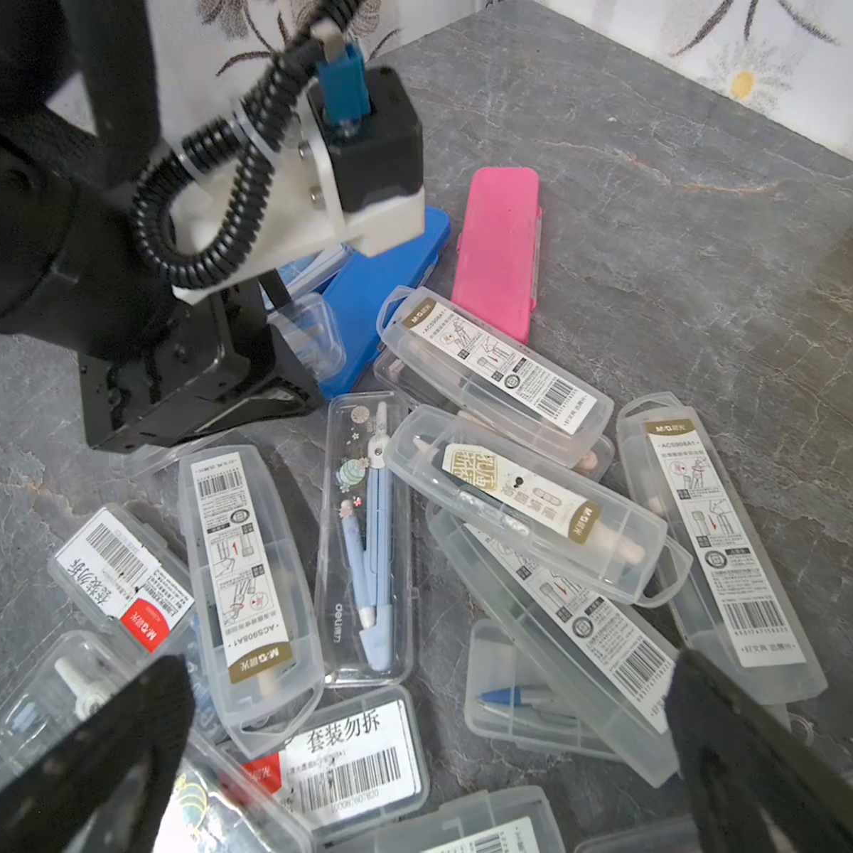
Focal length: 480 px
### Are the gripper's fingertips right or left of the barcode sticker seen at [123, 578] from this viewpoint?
Right.

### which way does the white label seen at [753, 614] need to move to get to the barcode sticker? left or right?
Left.

